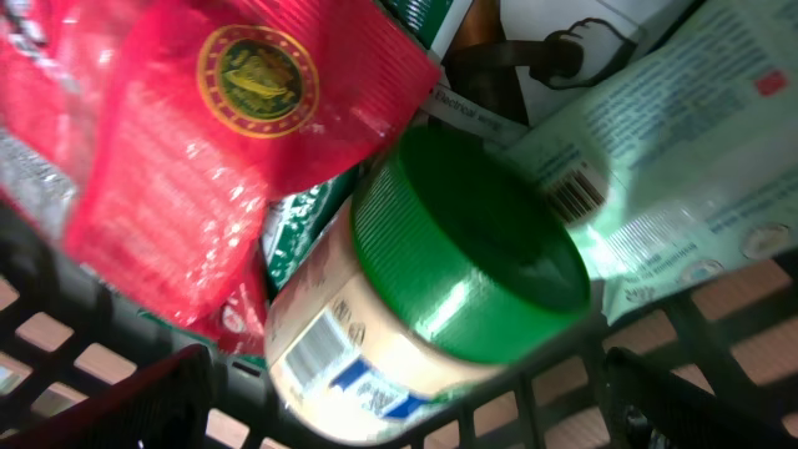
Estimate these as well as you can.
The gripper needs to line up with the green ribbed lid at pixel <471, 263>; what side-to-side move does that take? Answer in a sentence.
Seen from the wrist camera, the green ribbed lid at pixel <471, 263> is offset from the fingertips by 1.5 centimeters right.
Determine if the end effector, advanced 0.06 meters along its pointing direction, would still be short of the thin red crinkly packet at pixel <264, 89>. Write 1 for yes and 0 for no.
0
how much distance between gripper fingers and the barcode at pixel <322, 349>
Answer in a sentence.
Right now, the barcode at pixel <322, 349> is 2.3 centimeters from the gripper tips.
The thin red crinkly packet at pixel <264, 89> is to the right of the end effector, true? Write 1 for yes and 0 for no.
0
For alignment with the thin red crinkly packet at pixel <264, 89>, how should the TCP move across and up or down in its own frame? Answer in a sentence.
The sideways and vertical offset from the gripper's axis to the thin red crinkly packet at pixel <264, 89> is 3.4 centimeters left and 5.8 centimeters up.
